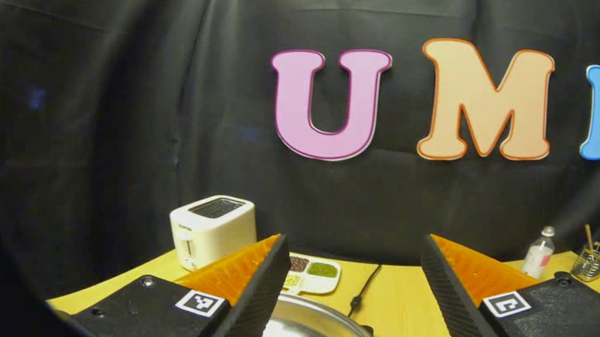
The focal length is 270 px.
depth to the surface at (361, 37): 49.2 cm
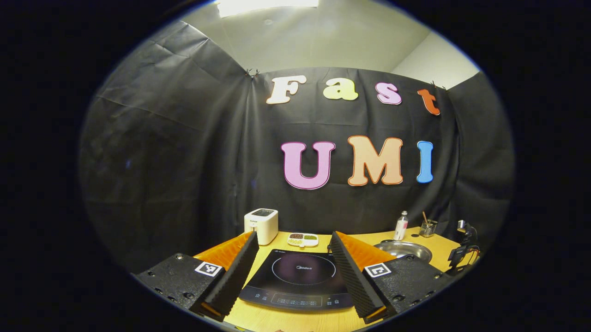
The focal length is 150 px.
depth to the surface at (175, 193): 43.2 cm
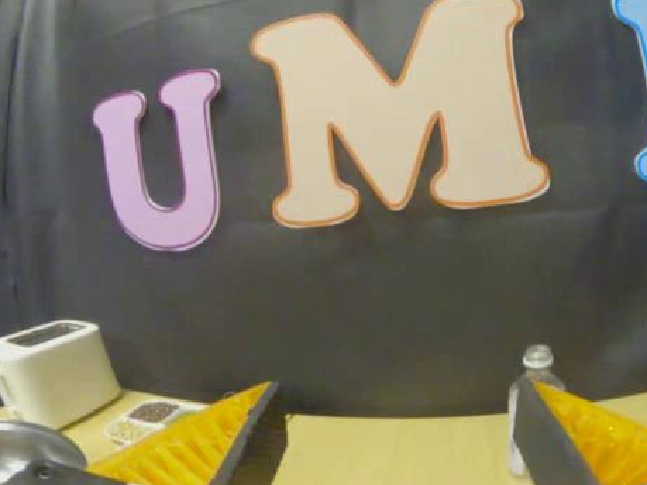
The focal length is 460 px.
depth to the surface at (182, 47): 62.7 cm
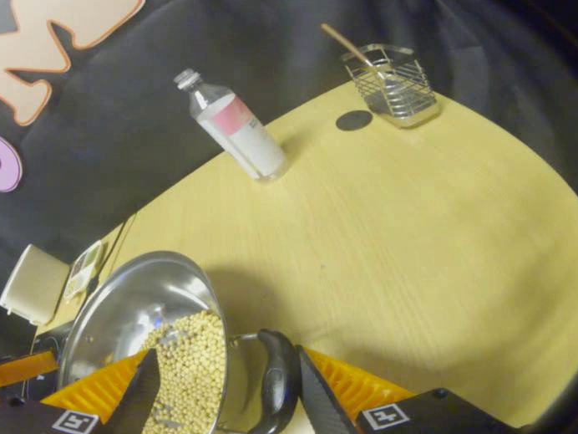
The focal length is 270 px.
depth to the surface at (276, 205): 33.0 cm
